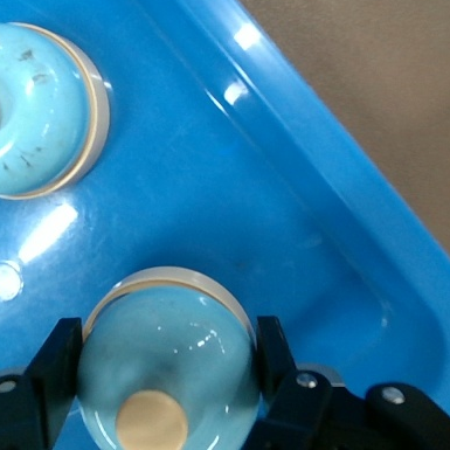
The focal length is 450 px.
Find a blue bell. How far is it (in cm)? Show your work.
Pixel: (160, 350)
Opposite edges: (80, 358), (255, 358)
Size in pixels = 255 - 80 = 175 px
True size ≈ 5.4 cm
Depth = focal length × true size / size in pixels = 450 × 5.4 / 175 = 13.9 cm
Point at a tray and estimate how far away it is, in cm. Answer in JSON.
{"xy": [382, 228], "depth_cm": 14.0}
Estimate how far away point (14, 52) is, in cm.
14.1
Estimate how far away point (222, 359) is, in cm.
13.3
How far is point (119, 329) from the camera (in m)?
0.138
